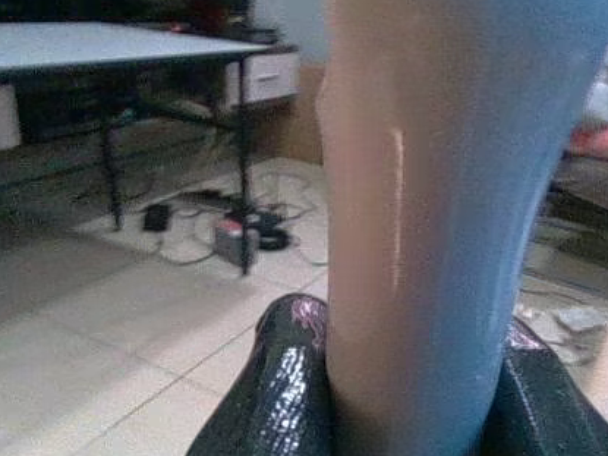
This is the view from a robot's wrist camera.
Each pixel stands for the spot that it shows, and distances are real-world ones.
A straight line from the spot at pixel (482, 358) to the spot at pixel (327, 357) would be 0.02m long.
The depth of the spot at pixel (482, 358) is 0.06m.
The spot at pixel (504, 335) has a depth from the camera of 0.06m.
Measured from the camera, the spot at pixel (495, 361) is 0.06m away.
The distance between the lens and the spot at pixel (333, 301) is 0.07m.
